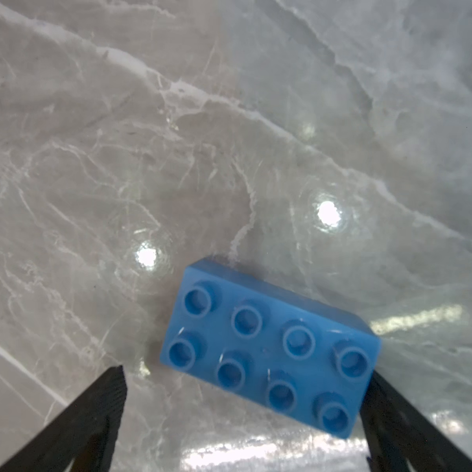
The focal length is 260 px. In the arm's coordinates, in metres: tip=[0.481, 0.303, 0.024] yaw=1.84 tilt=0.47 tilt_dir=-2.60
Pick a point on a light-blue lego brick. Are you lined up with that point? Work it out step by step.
Light-blue lego brick: at (270, 351)
Spot straight below the gripper: (241, 381)
Error right in the image: about 0.011 m
Error up in the image: about 0.016 m
Image right, in the arm's axes = (cos(yaw), sin(yaw)) = (cos(1.84), sin(1.84)) = (-0.266, 0.964)
Image up, in the arm's axes = (-sin(yaw), cos(yaw)) = (-0.964, -0.266)
Move = error right * image right + error up * image up = 0.011 * (-0.266, 0.964) + 0.016 * (-0.964, -0.266) = (-0.018, 0.006) m
Target = tip + move = (0.481, 0.303) + (-0.018, 0.006) = (0.463, 0.309) m
Distance to move = sqrt((-0.018)^2 + 0.006^2) = 0.019 m
Lined up (within 0.02 m)? 0.019 < 0.02, so yes
